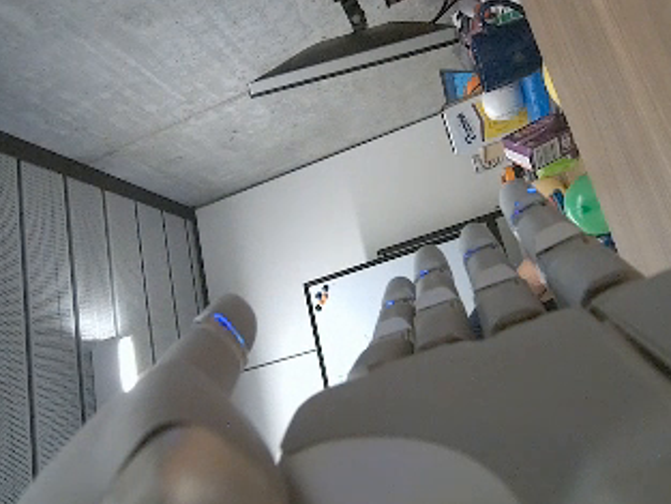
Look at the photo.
### When you look at this photo, can you tell me which of the two, the point at column 73, row 31 or the point at column 309, row 252, is positioned farther away from the camera that took it?
point at column 309, row 252

### What's the depth to the point at column 337, row 320 in feet? Number only.
6.6

### Work out how far the point at column 284, row 412 is from the camera's viewpoint. (Unit: feet) Number only.
7.5

### Compared with the point at column 333, row 95, is the point at column 194, row 196 farther from the camera?
Yes

